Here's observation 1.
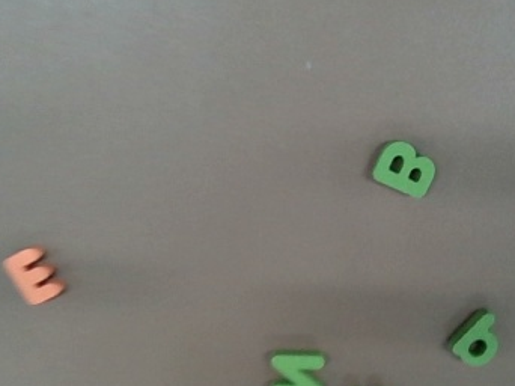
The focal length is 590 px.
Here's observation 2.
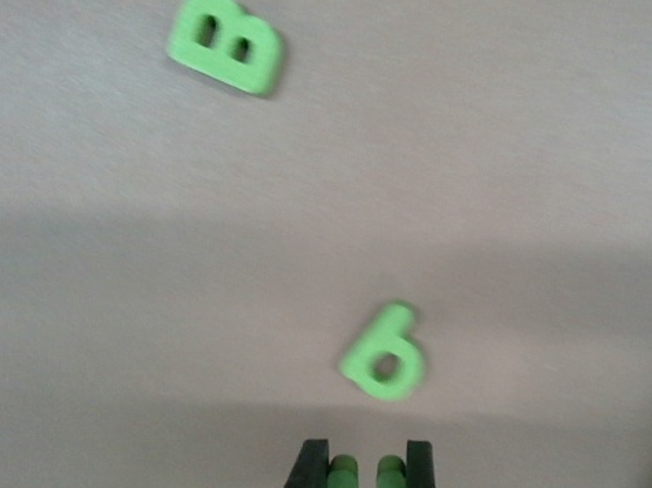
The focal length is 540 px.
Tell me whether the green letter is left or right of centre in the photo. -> left
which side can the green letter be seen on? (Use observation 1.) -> right
